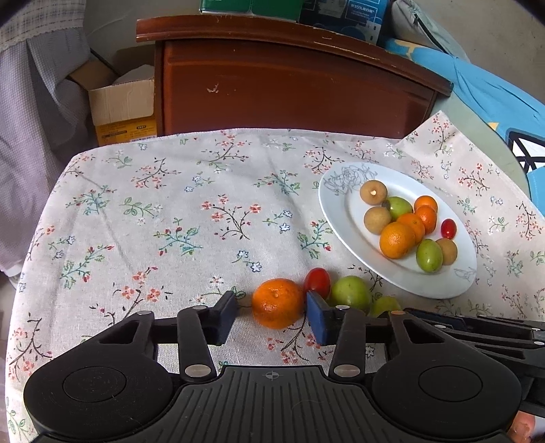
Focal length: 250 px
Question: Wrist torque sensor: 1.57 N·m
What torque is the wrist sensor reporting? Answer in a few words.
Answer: 1.57 N·m

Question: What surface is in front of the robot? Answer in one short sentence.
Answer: It is a surface covered with a pale, floral-patterned cloth.

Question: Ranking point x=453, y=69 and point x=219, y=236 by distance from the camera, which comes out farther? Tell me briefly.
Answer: The farther one is point x=453, y=69.

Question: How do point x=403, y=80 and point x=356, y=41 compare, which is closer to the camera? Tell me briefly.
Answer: Should be point x=356, y=41.

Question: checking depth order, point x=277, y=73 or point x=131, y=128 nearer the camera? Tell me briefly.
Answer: Going with point x=277, y=73.

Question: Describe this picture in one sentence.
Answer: A black robot gripper reaches toward a row of small round red, orange and green produce on a flower-patterned cloth, with more of it on a white plate nearby.

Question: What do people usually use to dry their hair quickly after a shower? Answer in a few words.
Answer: A hair dryer

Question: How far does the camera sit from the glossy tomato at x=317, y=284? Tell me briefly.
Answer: That's 17.4 cm.

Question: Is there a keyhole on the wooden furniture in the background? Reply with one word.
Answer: Yes

